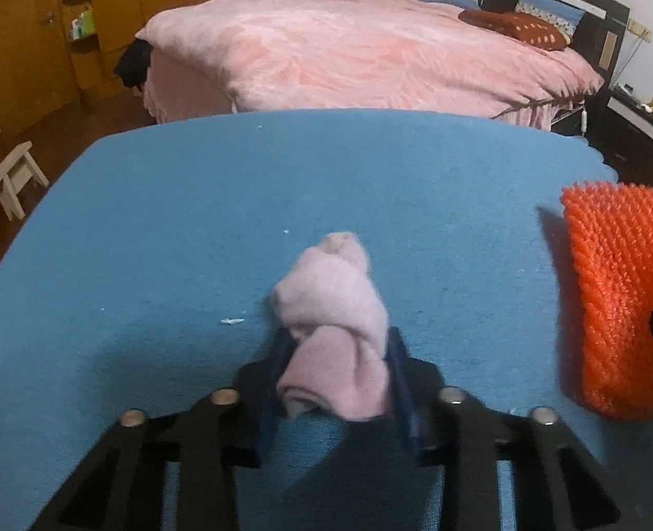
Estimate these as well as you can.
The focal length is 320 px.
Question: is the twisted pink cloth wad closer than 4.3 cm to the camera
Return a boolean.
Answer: False

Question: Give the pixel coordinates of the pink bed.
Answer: (362, 52)

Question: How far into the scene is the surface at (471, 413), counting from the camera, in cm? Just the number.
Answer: 6.7

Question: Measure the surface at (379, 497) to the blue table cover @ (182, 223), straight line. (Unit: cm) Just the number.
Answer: 17.7

